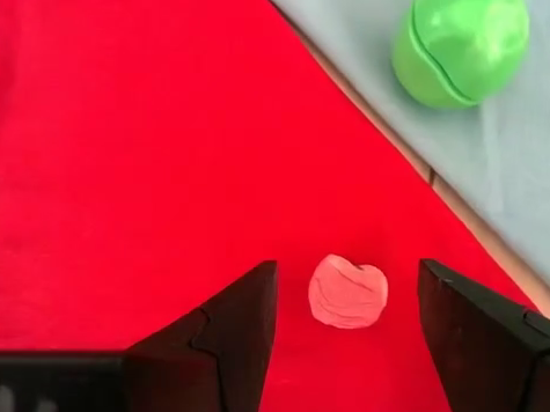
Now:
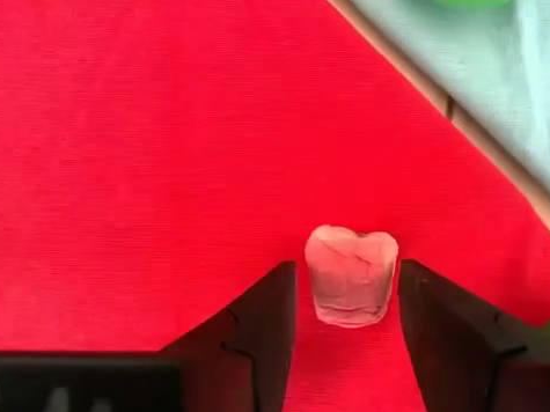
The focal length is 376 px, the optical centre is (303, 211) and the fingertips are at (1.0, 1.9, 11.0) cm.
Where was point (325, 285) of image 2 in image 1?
[330, 297]
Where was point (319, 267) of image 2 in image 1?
[325, 284]
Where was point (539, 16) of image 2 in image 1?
[496, 116]
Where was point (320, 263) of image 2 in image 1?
[326, 284]
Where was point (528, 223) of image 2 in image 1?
[486, 264]
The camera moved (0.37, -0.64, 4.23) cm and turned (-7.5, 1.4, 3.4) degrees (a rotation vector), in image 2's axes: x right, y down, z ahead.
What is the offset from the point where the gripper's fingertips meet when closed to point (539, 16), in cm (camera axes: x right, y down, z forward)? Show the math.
Match in image 1: (496, 116)
Lens distortion: small
With the camera's turn undone = (496, 116) rotated by (7.5, -1.4, -3.4) degrees = (485, 51)
Shift in x = 485 - 539 = -54 px
Pixels from centre = 485 - 303 = 182 px
Depth = (focal length * move right - pixels from centre * move ahead) / shift = (376 * 0.37 - 182 * 4.23) / (-54) = (139.12 - 769.86) / (-54) = -630.74 / (-54) = 11.7 cm
Right of the camera = (x - centre x) * depth / focal length = (539 - 303) * 11.7 / 376 = 7.3 cm
Down from the camera = (y - centre y) * depth / focal length = (16 - 211) * 11.7 / 376 = -6.1 cm
From the fingertips = (right, down, depth) - fingertips = (7.3, -6.1, 11.7) - (1.0, 1.9, 11.0) = (6.3, -8.0, 0.7) cm
Is that point where the fingertips would close? no
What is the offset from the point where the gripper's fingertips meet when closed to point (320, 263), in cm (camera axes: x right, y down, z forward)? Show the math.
Match in image 1: (326, 284)
Lens distortion: small
With the camera's turn undone = (326, 284) rotated by (7.5, -1.4, -3.4) degrees = (319, 233)
Shift in y = 233 - 263 = -30 px
Pixels from centre = 233 - 211 = 22 px
Depth = (focal length * move down - pixels from centre * move ahead) / shift = (376 * (-0.64) - 22 * 4.23) / (-30) = (-240.64 - 93.06) / (-30) = -333.7 / (-30) = 11.1 cm
Right of the camera = (x - centre x) * depth / focal length = (320 - 303) * 11.1 / 376 = 0.5 cm
Down from the camera = (y - centre y) * depth / focal length = (263 - 211) * 11.1 / 376 = 1.5 cm
From the fingertips = (right, down, depth) - fingertips = (0.5, 1.5, 11.1) - (1.0, 1.9, 11.0) = (-0.5, -0.4, 0.1) cm
Is that point where the fingertips would close? yes
